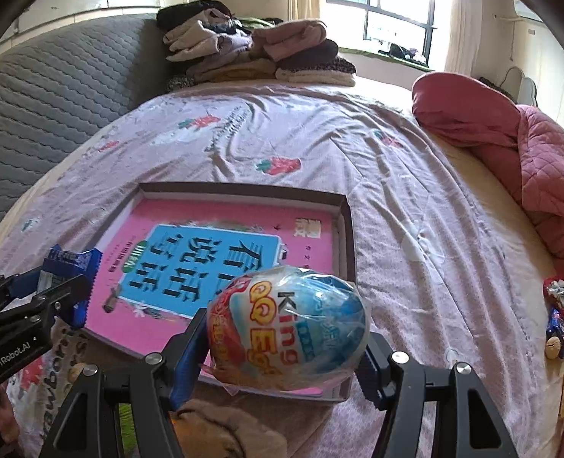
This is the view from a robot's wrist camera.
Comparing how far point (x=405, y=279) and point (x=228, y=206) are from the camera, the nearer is point (x=405, y=279).
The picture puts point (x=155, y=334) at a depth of 173 millimeters.
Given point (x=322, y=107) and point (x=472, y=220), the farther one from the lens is point (x=322, y=107).
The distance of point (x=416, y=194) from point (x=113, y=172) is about 567 millimeters.
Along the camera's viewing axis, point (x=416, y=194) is 329 millimeters out.
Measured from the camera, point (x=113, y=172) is 382 millimeters away.
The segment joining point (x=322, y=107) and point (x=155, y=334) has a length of 627 millimeters.
